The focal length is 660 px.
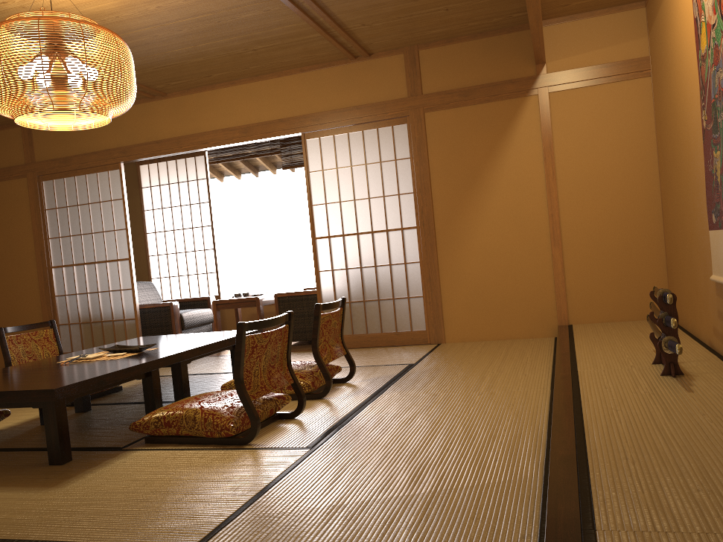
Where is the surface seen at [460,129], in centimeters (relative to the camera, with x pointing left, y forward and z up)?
(-81, 545, 116)

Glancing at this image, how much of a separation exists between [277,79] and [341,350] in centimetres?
294

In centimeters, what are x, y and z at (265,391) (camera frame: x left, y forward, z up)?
(44, 301, -55)

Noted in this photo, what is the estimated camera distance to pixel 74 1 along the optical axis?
4050 millimetres

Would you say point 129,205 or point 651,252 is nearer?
point 651,252

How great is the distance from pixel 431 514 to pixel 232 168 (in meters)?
8.22

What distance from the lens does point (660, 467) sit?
1878 millimetres

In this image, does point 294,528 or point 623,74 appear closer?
point 294,528

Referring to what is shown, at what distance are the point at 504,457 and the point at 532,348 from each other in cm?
255

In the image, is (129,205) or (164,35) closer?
(164,35)

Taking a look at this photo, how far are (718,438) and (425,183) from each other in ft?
12.2

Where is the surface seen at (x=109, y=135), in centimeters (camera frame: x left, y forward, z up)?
(245, 644, 132)

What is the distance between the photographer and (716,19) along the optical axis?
296 cm

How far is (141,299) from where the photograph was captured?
7.24 m

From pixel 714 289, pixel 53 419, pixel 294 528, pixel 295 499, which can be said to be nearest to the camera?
pixel 294 528

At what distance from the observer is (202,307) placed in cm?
747

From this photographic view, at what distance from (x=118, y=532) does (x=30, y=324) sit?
3.24 meters

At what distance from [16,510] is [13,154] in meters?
5.44

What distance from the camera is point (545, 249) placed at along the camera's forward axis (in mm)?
5296

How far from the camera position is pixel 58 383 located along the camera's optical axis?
2.89 metres

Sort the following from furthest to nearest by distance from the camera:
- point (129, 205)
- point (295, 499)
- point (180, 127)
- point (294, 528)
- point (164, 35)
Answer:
1. point (129, 205)
2. point (180, 127)
3. point (164, 35)
4. point (295, 499)
5. point (294, 528)

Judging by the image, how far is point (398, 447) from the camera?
2648 mm

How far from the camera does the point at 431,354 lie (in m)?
5.00
